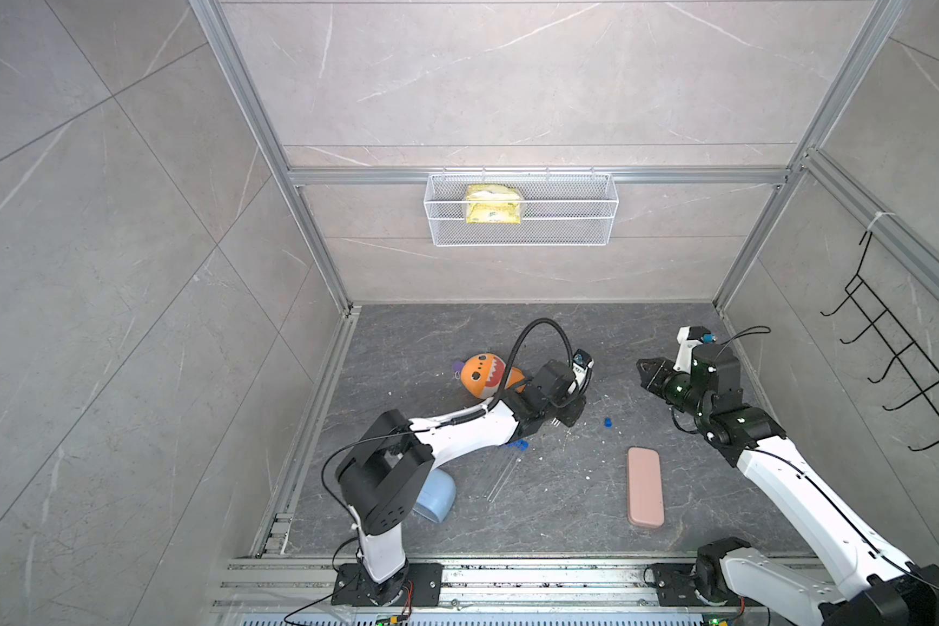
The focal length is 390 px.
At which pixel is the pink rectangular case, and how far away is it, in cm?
(644, 509), 82.1 cm
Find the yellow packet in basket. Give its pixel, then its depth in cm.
(500, 207), 88.2 cm
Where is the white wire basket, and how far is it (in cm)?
(553, 216), 95.8 cm
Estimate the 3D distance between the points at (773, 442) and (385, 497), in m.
0.507
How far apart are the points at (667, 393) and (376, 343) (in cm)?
80.9
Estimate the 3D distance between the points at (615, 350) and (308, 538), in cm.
86.3
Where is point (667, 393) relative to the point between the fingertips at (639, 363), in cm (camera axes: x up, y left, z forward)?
-4.5, -1.2, -11.2
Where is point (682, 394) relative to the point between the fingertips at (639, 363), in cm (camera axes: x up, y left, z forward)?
-4.1, -2.6, -14.3
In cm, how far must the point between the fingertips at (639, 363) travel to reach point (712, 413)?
22.3
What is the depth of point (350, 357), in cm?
111.1
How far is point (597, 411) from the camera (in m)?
0.998
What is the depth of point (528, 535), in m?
0.814
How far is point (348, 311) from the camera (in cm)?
125.6
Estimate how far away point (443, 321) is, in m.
1.194
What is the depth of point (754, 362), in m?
1.137
